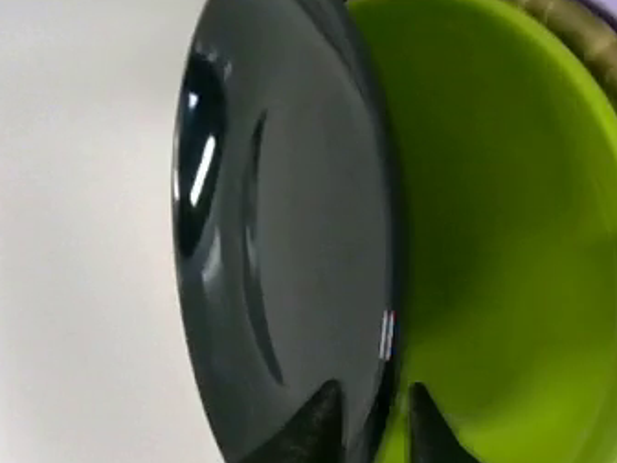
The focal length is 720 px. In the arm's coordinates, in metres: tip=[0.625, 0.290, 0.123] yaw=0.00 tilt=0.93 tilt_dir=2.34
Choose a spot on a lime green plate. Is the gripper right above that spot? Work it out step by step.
Lime green plate: pixel (535, 318)
Going straight down, the gripper lands at: (375, 397)
Offset right in the image ≈ 0.003 m
Offset up in the image ≈ 0.007 m
Image right, in the arm's axes = (cos(yaw), sin(yaw)) = (cos(0.00), sin(0.00)) = (1.000, 0.000)
Image up, in the arm's axes = (-sin(yaw), cos(yaw)) = (0.000, 1.000)
Move = offset right * image right + offset up * image up = 0.003 * (1.000, 0.000) + 0.007 * (0.000, 1.000) = (0.003, 0.007) m
New position = tip + move = (0.625, 0.290) + (0.003, 0.007) = (0.628, 0.297) m
Length of the move = sqrt(0.003^2 + 0.007^2) = 0.008 m
Lined up (within 0.02 m)? 0.008 < 0.02, so yes
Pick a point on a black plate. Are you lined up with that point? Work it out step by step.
Black plate: pixel (285, 191)
Going straight down, the gripper lands at: (375, 397)
Offset right in the image ≈ -0.045 m
Offset up in the image ≈ 0.038 m
Image right, in the arm's axes = (cos(yaw), sin(yaw)) = (cos(0.00), sin(0.00)) = (1.000, 0.000)
Image up, in the arm's axes = (-sin(yaw), cos(yaw)) = (0.000, 1.000)
Move = offset right * image right + offset up * image up = -0.045 * (1.000, 0.000) + 0.038 * (0.000, 1.000) = (-0.045, 0.038) m
New position = tip + move = (0.625, 0.290) + (-0.045, 0.038) = (0.580, 0.328) m
Length of the move = sqrt((-0.045)^2 + 0.038^2) = 0.059 m
Lined up (within 0.02 m)? 0.059 >= 0.02, so no
